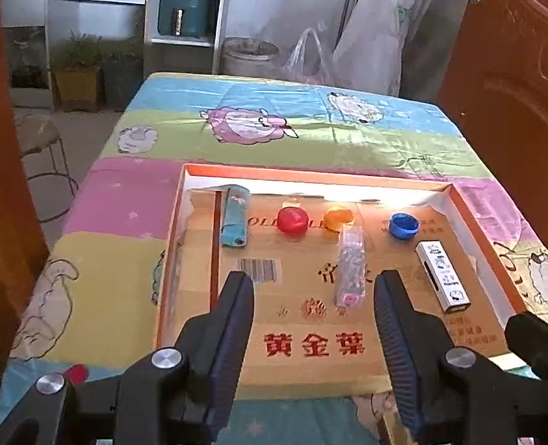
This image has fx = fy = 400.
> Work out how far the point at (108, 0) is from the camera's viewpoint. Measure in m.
~1.423 metres
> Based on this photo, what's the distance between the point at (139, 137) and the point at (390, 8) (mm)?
~1203 millimetres
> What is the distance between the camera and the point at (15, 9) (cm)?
~138.1 centimetres
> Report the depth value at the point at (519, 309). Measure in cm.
~30.1 centimetres
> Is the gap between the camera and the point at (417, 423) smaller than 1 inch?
no
